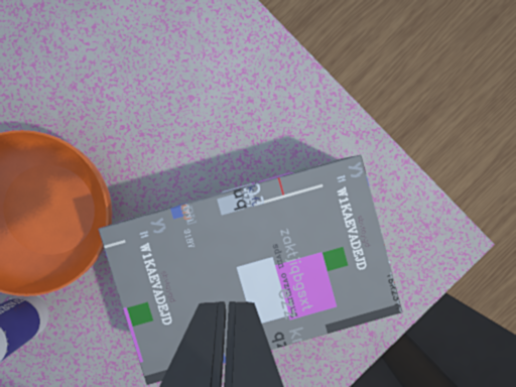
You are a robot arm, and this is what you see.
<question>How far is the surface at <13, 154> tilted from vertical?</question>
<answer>48 degrees</answer>
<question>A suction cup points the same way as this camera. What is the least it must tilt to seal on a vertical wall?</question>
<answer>87 degrees</answer>
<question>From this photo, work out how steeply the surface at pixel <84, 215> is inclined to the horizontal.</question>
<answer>0 degrees</answer>
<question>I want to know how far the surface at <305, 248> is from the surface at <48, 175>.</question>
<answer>264 millimetres</answer>
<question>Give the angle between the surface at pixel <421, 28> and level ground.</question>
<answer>0 degrees</answer>
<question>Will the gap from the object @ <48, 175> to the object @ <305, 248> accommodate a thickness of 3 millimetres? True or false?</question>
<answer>true</answer>
